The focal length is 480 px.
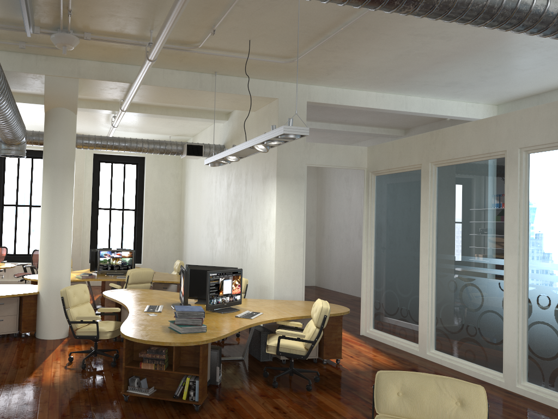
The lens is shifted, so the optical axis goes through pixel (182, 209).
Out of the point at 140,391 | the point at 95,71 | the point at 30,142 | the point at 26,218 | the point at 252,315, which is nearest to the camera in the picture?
the point at 140,391

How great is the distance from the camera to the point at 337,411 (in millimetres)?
5034

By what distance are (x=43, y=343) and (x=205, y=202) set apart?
6177mm

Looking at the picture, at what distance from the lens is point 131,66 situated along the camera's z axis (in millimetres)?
7812

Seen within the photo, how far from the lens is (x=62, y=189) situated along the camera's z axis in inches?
307

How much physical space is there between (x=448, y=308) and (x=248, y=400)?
359 centimetres

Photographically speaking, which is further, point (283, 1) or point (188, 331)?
point (283, 1)

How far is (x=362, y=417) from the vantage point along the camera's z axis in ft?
16.0

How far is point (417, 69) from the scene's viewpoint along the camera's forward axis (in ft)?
24.8

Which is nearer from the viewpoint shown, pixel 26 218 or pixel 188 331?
pixel 188 331

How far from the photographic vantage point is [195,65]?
775cm

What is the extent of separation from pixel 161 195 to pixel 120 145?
14.9 ft

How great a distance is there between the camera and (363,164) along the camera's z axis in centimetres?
880

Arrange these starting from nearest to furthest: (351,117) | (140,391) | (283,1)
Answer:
(140,391) < (283,1) < (351,117)

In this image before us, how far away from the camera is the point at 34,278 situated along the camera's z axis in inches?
375

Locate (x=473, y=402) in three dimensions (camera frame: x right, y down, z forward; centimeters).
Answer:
(168, 111, 279)

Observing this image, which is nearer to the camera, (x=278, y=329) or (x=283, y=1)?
(x=283, y=1)

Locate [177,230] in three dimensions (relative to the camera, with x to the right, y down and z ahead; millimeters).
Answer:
(-142, 653, 15032)

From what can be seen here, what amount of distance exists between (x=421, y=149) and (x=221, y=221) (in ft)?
15.7

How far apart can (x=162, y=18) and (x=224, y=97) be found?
106 inches

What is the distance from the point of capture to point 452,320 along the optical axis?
6870mm

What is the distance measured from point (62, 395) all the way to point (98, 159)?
33.4ft

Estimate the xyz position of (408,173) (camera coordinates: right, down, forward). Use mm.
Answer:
(3679, -580, 7849)
